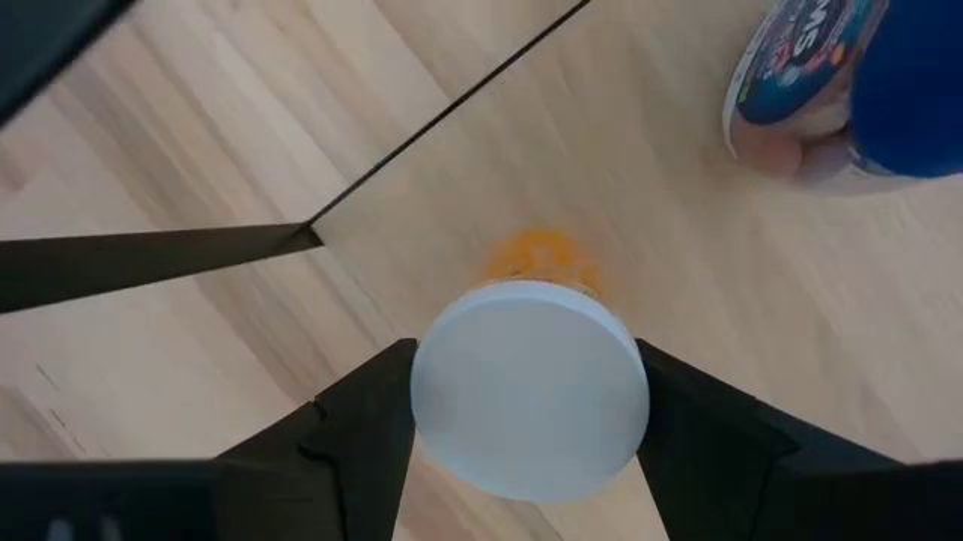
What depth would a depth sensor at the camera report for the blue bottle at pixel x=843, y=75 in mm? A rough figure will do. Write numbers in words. One hundred millimetres.
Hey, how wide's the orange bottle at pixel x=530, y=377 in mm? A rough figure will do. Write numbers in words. Forty-four millimetres.
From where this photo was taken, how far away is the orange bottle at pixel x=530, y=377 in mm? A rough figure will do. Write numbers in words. Eighty-nine millimetres.
